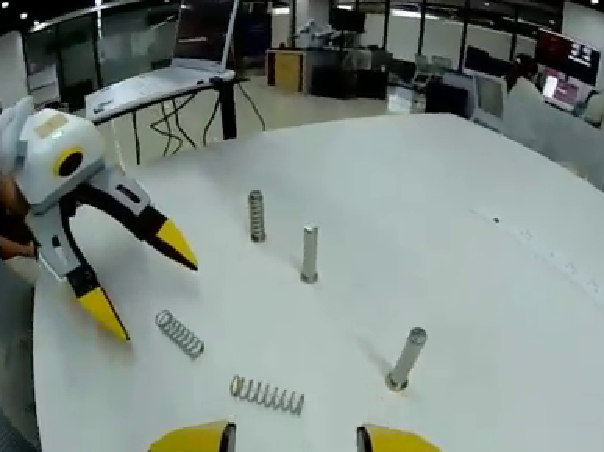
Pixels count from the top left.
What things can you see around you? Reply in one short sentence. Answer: I see metal springs and upright pins on a white table, a gripper with yellow tips, and a laptop on a stand.
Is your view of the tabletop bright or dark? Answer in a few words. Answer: Bright and evenly lit
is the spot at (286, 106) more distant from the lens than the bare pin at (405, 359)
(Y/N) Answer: Y
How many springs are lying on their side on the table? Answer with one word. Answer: Two
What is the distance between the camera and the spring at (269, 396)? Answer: 7.9 inches
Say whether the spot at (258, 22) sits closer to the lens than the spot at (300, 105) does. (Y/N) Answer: N
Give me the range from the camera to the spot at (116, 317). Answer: 8.6 inches
